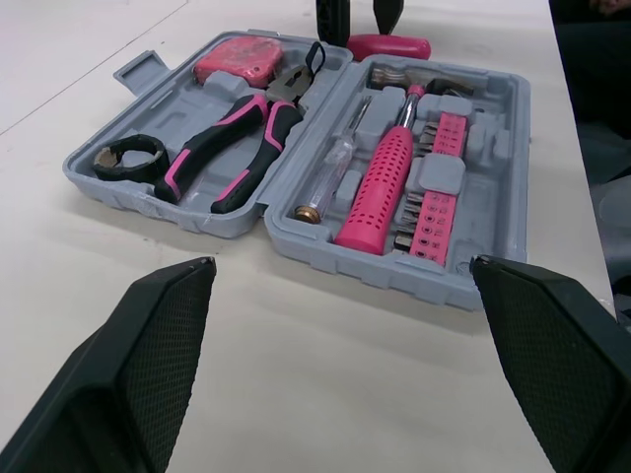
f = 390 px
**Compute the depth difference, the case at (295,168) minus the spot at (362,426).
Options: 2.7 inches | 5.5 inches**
2.7 inches

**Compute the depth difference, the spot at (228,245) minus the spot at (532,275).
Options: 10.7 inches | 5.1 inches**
5.1 inches

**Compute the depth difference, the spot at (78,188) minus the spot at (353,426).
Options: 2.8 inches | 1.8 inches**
2.8 inches

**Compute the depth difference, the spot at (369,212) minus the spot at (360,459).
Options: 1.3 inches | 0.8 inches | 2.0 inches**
2.0 inches

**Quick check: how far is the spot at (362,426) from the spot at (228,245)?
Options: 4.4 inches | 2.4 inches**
4.4 inches

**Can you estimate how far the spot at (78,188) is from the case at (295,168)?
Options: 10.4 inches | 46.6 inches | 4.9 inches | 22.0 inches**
4.9 inches

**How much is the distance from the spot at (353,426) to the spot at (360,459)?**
0.5 inches.

